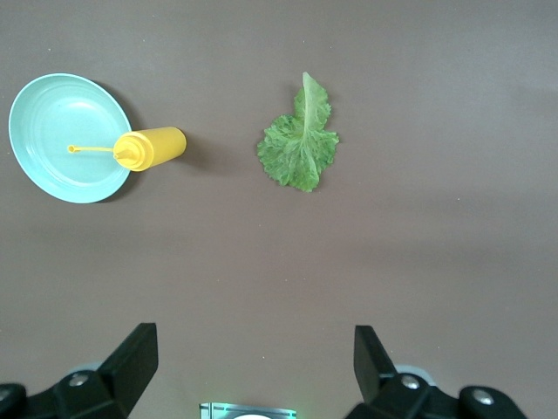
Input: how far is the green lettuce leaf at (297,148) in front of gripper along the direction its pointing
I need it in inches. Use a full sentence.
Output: The gripper's remaining advance to be level with the green lettuce leaf at (297,148) is 14.6 inches.
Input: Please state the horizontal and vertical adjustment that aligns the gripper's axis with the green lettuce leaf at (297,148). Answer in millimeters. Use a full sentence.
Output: The alignment correction needed for the green lettuce leaf at (297,148) in the gripper's frame is 40 millimeters to the right and 113 millimeters up.
